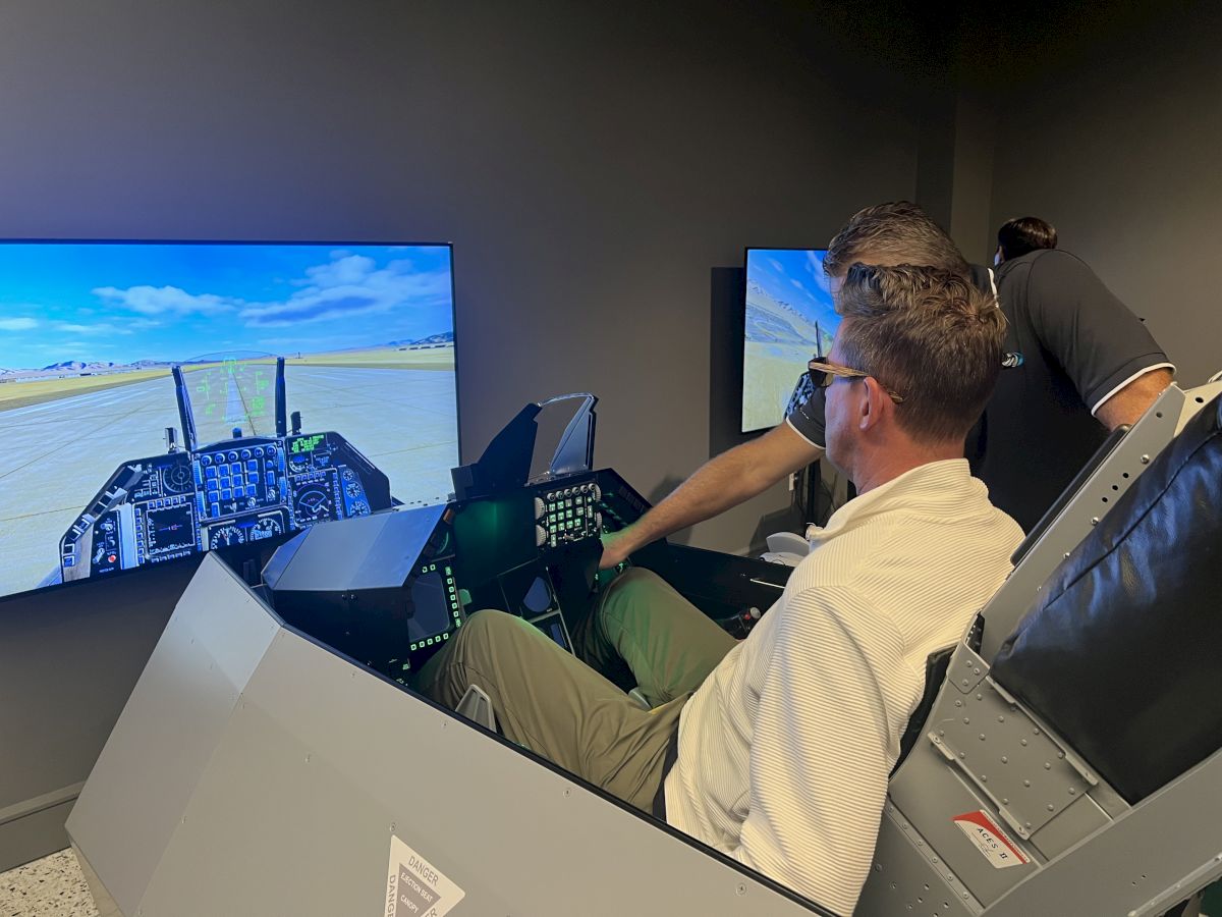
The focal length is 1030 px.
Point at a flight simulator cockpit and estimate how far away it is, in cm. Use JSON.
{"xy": [479, 549], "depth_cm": 188.6}
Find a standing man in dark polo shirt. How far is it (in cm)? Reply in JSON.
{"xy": [1010, 426], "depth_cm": 208.8}
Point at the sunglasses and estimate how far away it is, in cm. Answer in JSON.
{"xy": [842, 372], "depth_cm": 147.9}
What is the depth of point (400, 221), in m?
2.42
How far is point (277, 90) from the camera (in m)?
2.19
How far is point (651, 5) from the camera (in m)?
2.82
